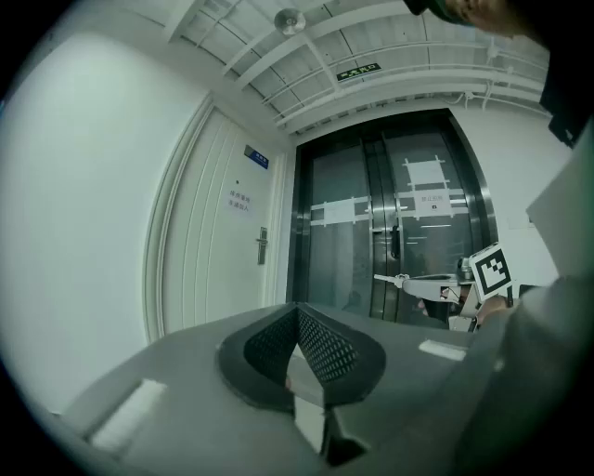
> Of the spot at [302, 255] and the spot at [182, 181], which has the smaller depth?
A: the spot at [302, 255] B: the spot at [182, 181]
B
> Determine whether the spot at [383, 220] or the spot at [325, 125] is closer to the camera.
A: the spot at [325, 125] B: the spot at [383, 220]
B
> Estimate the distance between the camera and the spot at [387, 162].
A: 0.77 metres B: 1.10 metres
B
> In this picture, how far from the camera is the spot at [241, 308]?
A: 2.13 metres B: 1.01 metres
B
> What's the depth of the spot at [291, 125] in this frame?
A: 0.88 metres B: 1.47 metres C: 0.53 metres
B
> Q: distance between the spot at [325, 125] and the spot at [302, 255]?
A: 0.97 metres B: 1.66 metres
B
